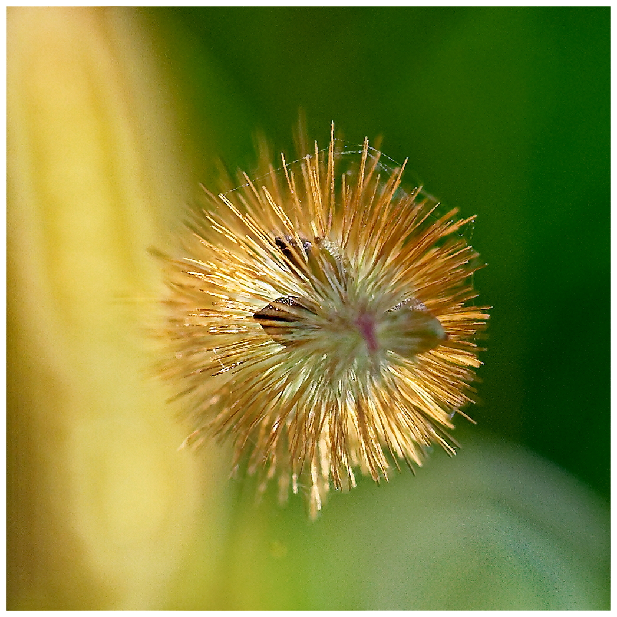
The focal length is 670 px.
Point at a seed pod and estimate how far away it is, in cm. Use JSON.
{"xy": [326, 320], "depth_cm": 2.9}
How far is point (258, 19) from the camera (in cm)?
3.5
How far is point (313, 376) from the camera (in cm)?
3.0
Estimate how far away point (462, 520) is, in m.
0.04
